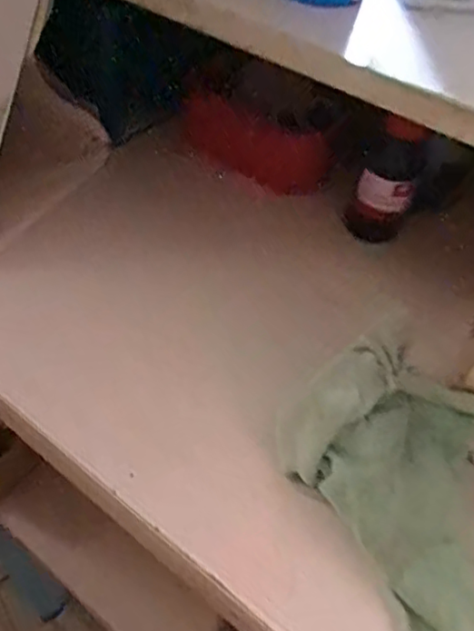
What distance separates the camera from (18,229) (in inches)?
18.49

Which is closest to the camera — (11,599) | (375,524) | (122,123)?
(375,524)

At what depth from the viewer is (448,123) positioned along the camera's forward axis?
0.931 ft

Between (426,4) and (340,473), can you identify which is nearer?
(340,473)

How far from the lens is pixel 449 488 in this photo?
31.7cm

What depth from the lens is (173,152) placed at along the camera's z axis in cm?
51.3

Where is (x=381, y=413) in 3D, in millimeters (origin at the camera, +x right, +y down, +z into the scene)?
(71, 49, 311)

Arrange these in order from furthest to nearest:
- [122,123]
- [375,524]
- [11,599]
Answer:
[11,599], [122,123], [375,524]

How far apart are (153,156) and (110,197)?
52mm

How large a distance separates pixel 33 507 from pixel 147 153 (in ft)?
1.47

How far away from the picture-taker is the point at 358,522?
0.29 metres

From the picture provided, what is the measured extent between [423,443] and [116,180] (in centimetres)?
33.2

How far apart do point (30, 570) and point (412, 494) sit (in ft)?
2.74

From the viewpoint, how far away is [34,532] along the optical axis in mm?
705

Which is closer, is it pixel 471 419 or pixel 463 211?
pixel 471 419

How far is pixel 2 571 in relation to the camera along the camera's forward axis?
0.95 metres

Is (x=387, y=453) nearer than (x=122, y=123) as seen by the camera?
Yes

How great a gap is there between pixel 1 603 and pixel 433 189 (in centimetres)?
91.2

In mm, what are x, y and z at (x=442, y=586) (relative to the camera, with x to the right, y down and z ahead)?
(94, 126, 293)

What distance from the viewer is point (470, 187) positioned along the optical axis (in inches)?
17.03

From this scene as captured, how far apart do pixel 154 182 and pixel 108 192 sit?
4.4 centimetres

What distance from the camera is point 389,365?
12.96 inches

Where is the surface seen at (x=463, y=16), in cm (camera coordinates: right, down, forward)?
(12.2, -16.4, 35.3)
